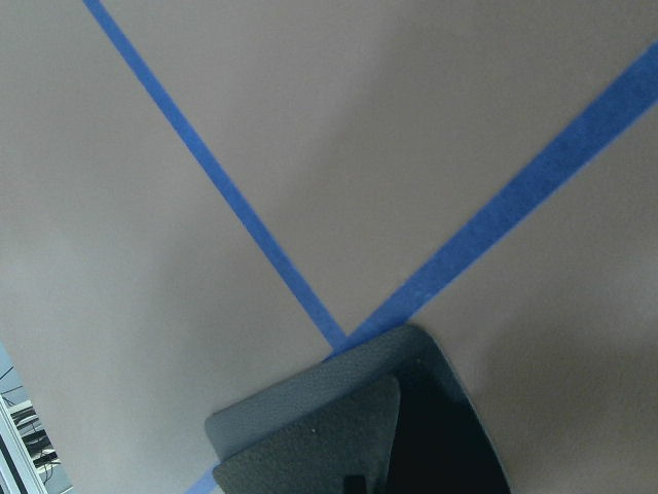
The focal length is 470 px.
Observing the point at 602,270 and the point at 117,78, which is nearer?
the point at 602,270

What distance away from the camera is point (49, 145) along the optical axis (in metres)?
0.32

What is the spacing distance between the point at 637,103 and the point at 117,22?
0.23m

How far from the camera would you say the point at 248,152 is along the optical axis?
197 mm

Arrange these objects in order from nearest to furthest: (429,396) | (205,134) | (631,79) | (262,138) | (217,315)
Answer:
(631,79) → (429,396) → (262,138) → (205,134) → (217,315)

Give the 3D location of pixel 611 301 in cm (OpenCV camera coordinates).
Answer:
(7.3, 1.4, 12.2)

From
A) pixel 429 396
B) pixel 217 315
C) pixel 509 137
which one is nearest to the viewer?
pixel 509 137

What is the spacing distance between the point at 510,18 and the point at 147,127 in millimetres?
183

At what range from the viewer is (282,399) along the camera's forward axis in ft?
0.71

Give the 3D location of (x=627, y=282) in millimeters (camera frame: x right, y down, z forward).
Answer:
(75, 9, 119)

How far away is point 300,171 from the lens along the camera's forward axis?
0.18 meters

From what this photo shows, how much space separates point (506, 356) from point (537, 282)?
0.03 m

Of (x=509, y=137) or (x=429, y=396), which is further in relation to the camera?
(x=429, y=396)

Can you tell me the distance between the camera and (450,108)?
13.8 cm

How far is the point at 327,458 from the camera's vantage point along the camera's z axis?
0.20m

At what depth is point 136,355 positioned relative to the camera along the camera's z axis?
12.04 inches

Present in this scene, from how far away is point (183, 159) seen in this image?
227 mm

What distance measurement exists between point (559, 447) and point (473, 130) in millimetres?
96

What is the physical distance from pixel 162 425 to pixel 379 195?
23.2 centimetres

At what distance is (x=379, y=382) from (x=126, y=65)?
0.650 feet

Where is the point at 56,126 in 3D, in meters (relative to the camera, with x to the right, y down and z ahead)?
(-0.178, -0.078, 0.309)

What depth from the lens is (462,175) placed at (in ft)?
0.46

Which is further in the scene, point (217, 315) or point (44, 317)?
point (44, 317)
